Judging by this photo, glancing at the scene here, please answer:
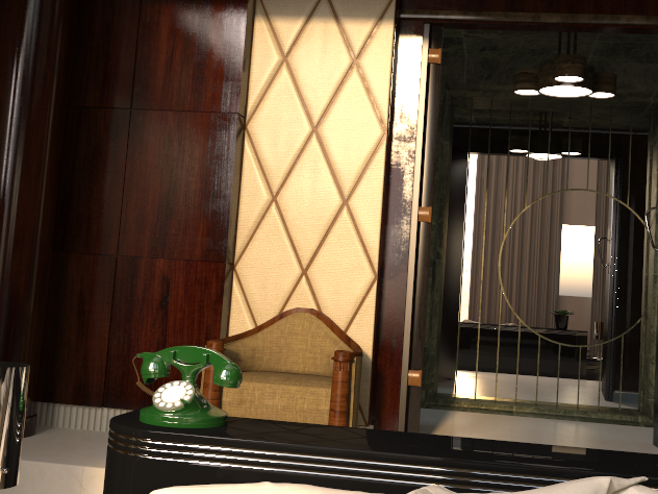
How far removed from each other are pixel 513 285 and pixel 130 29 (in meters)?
2.77

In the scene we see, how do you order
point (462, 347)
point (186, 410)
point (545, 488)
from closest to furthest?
point (545, 488), point (186, 410), point (462, 347)

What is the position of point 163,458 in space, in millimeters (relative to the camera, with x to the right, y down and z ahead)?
(-264, 337, 1516)

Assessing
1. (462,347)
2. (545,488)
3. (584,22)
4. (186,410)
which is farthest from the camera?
(462,347)

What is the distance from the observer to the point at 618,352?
211 inches

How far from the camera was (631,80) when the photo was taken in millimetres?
5124

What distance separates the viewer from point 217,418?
1595mm

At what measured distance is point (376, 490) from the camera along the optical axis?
145 centimetres

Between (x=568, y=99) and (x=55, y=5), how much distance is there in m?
3.01

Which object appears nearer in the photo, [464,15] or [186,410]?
[186,410]

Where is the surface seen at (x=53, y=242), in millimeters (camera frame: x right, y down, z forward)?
(-1133, -22, 3868)

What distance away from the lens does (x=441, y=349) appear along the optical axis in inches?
219

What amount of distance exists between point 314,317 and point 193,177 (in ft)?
2.49

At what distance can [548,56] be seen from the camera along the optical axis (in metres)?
5.14

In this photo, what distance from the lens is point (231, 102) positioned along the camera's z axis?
3770 millimetres

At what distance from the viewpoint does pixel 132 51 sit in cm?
385

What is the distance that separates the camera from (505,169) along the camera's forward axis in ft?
18.2

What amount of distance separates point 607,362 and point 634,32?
226cm

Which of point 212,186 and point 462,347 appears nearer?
point 212,186

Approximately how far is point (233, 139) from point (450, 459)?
2509 mm

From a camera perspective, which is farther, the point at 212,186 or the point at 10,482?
the point at 212,186

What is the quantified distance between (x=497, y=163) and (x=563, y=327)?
106cm

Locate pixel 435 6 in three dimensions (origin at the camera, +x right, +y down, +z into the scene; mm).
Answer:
(453, -1020, 3865)
